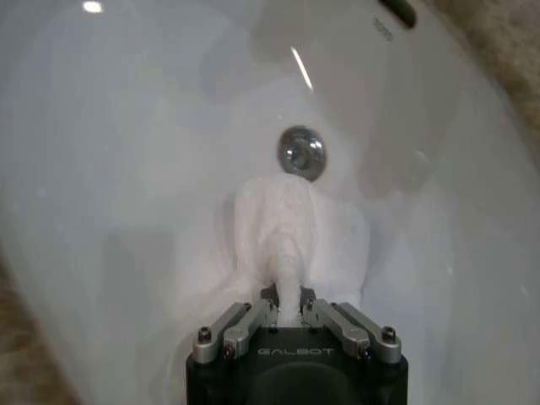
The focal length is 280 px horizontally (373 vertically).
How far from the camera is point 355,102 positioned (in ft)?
1.06

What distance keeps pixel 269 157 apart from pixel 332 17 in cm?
14.1

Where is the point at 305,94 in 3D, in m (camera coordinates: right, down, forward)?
(0.043, -0.105, 0.344)

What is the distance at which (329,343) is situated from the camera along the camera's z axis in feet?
0.44

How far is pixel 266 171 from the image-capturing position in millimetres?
337

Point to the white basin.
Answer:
[126,126]

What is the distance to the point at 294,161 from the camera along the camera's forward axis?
34.1 centimetres

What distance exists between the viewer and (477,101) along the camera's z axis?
24.2 centimetres

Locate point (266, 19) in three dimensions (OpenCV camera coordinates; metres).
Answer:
(-0.006, -0.171, 0.334)

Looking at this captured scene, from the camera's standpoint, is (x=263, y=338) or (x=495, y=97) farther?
(x=495, y=97)

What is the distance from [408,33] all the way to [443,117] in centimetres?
7.3

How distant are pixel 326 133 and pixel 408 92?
0.314ft

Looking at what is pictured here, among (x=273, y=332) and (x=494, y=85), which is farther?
(x=494, y=85)

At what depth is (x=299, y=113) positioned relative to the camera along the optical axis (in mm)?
346

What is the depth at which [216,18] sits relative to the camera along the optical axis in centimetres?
33.0

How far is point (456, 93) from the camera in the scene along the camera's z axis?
25.5 centimetres

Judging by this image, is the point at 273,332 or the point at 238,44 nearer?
the point at 273,332

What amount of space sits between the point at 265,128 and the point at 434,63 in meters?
0.19

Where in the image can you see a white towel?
[291,237]
